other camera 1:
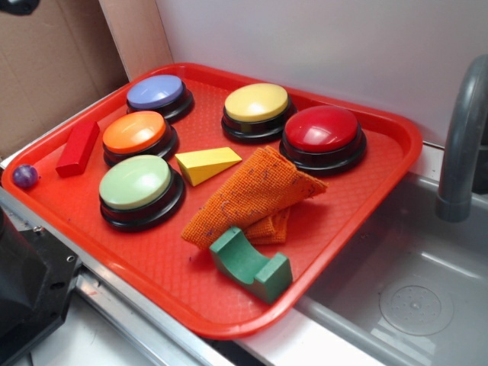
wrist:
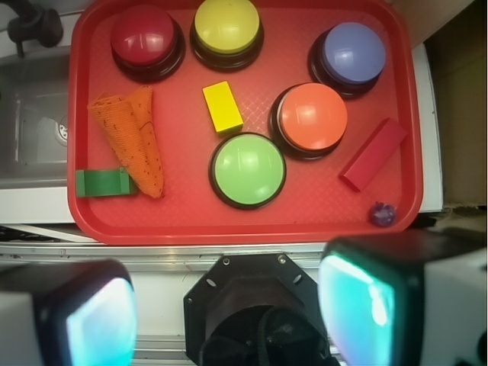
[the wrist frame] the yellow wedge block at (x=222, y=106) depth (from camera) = 11 in
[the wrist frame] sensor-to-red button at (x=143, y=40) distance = 10 in
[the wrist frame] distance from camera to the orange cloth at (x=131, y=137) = 9 in
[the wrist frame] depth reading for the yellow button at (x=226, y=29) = 10 in
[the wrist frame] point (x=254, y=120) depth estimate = 12 in
